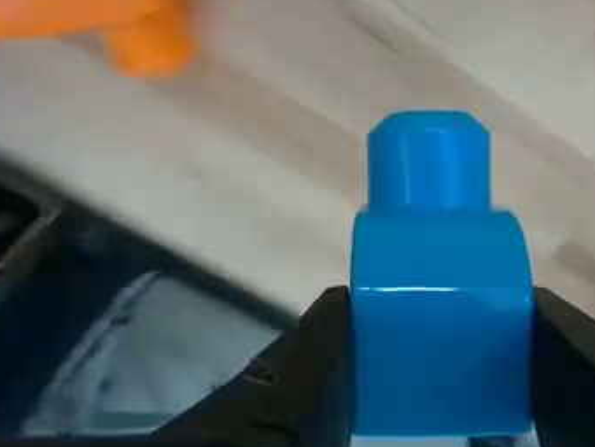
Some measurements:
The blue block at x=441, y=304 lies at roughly 8.9cm from the camera.
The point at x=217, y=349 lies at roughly 29.6cm from the camera.
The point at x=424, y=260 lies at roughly 9.4cm from the camera.
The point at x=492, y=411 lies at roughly 9.0cm from the camera.
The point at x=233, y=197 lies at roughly 23.9cm from the camera.
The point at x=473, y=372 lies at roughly 8.9cm from the camera.
